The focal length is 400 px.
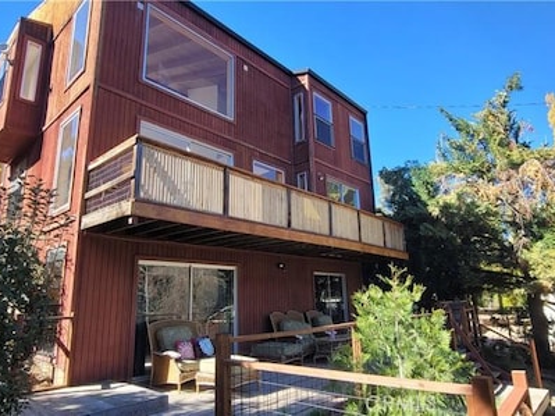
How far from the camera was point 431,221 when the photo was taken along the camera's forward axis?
1360 centimetres

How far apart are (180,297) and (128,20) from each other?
6176 millimetres

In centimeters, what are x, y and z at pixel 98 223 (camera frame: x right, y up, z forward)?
(-291, -25, 642)

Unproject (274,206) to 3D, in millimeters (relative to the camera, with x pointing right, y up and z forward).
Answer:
(-67, 29, 8352)

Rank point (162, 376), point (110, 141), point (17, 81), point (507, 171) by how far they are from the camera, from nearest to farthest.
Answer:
1. point (162, 376)
2. point (110, 141)
3. point (17, 81)
4. point (507, 171)

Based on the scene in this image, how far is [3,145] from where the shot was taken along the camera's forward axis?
34.2ft

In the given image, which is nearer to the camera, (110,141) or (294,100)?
(110,141)

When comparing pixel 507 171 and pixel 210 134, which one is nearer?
pixel 210 134

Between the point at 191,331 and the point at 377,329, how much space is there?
3.67 m

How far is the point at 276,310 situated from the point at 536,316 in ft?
29.8

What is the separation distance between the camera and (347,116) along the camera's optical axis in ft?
49.2

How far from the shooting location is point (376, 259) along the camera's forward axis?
530 inches

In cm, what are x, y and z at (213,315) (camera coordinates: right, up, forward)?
(-142, -236, 880)

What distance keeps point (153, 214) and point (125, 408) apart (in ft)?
8.66

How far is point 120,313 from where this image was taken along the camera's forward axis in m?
7.15

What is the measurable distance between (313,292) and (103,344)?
21.0 ft

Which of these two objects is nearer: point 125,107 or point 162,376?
point 162,376

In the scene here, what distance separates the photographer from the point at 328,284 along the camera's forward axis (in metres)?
12.5

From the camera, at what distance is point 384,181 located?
1584cm

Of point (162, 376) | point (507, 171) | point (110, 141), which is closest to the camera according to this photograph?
point (162, 376)

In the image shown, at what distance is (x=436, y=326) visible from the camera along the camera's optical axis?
5.34m

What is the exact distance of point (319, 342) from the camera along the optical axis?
31.0 ft

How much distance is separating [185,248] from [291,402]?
12.9ft
